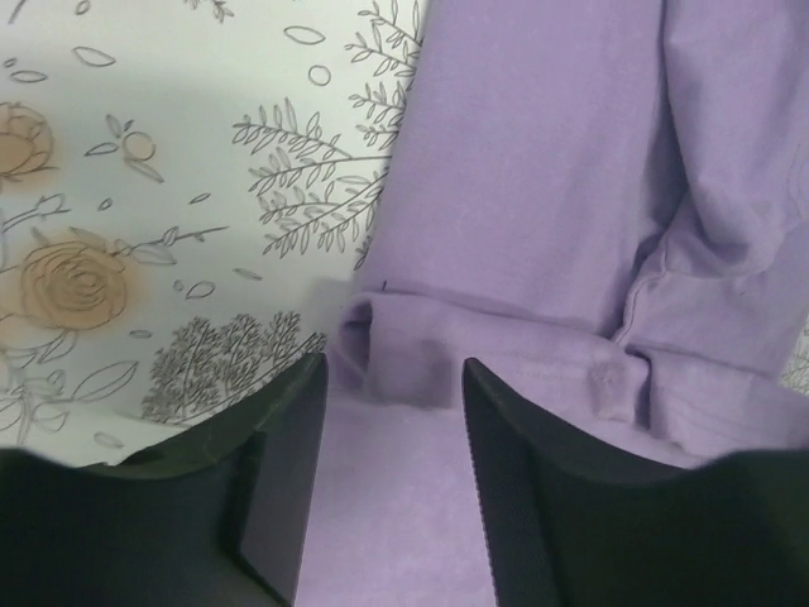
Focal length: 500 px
how far is the cloth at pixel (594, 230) away from the gripper tips
[cm] Return JSON.

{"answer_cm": 10.0}

